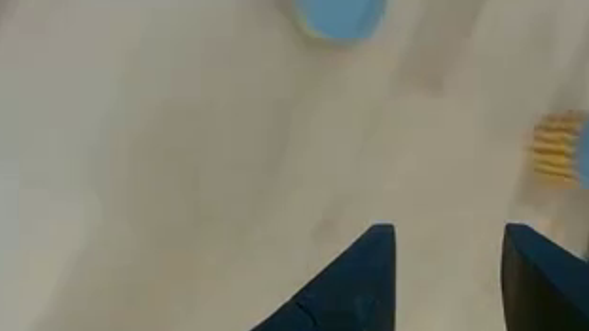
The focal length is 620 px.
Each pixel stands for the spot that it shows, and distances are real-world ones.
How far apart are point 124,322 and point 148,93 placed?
15.2 cm

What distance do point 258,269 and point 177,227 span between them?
64mm

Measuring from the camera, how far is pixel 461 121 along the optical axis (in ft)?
1.547

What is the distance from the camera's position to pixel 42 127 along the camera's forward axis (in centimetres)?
40.7

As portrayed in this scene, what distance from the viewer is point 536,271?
8.1cm

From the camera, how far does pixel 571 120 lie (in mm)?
452

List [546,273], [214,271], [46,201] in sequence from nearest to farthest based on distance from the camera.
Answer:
[546,273] < [46,201] < [214,271]

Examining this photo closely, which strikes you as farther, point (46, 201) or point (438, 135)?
point (438, 135)

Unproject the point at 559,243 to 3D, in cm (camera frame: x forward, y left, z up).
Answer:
(50.4, -22.9, -6.8)

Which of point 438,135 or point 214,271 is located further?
point 438,135

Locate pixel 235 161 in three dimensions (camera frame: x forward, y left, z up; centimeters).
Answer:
(43.5, 3.8, 0.3)

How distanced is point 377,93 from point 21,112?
0.234 meters

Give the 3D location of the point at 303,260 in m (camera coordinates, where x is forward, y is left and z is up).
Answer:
(0.452, -0.009, -0.068)

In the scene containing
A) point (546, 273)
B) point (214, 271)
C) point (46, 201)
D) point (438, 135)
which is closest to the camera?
point (546, 273)

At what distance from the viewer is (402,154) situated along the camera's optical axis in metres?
0.462

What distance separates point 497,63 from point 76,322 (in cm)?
35.6

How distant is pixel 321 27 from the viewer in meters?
0.411

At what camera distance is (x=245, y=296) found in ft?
1.461

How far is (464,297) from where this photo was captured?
0.486 m

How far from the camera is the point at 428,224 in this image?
473 millimetres

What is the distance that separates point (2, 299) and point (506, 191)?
36.5 cm

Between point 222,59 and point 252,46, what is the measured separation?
0.075ft

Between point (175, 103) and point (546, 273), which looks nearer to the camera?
point (546, 273)
